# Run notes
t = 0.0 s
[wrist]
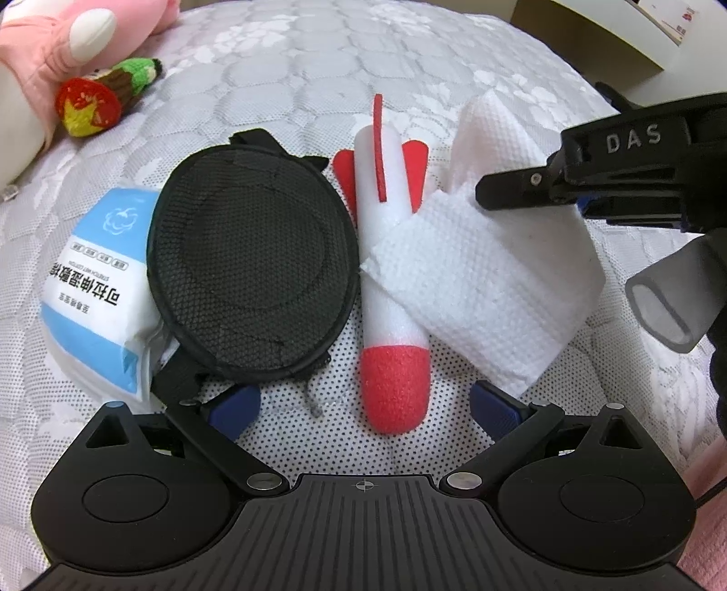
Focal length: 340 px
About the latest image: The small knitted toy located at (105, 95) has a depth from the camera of 0.183 meters.
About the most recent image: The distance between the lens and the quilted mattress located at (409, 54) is 0.330 meters.
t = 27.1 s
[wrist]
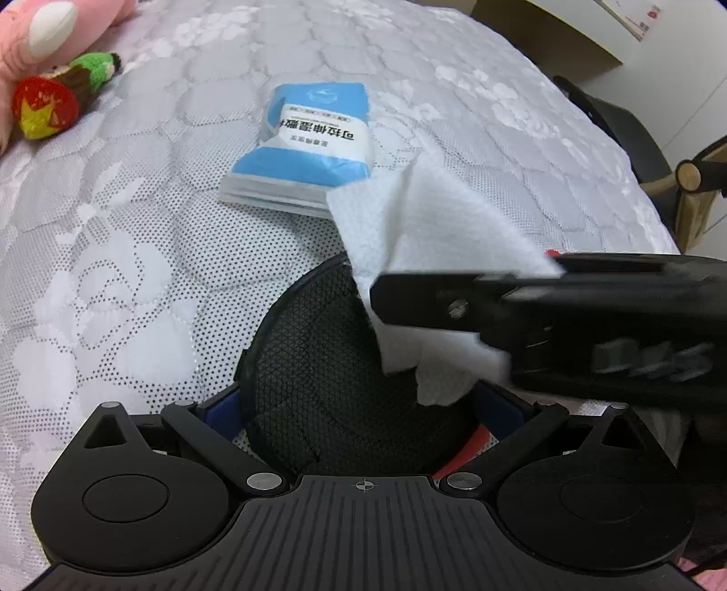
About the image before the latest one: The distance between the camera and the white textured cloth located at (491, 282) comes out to 0.150 meters.
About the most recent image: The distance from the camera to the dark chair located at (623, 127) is 0.577 meters.
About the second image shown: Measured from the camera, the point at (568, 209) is 0.281 meters away.
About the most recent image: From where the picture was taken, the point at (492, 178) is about 0.262 meters away.
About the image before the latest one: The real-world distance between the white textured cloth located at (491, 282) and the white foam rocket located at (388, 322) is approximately 0.051 meters.
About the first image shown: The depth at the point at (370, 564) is 0.041 meters.
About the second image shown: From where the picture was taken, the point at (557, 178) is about 0.299 meters away.
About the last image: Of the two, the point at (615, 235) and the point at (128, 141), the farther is the point at (615, 235).
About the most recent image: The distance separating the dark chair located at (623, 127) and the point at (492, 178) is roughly 0.703 meters.
